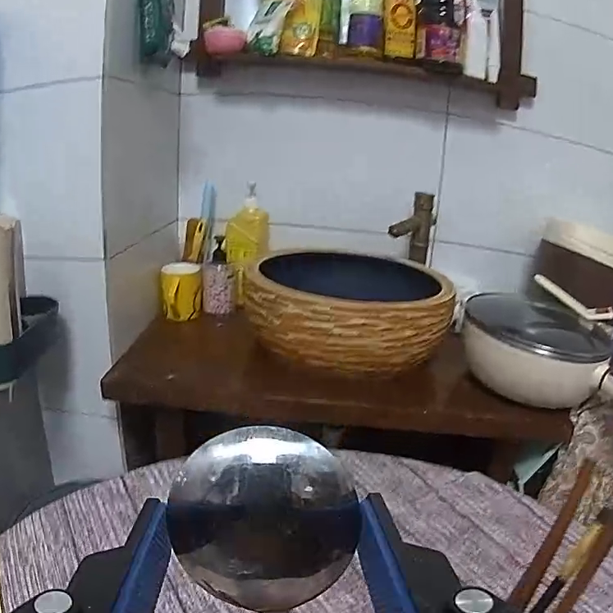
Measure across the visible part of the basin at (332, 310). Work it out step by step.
Physical size ≈ 34.3 cm
Edge pixels: (244, 299), (449, 326)
Apparent size = sqrt((449 - 244)^2 + (326 - 299)^2) = 207 px
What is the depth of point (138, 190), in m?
0.859
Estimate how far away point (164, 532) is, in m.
0.115
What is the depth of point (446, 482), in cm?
58.2
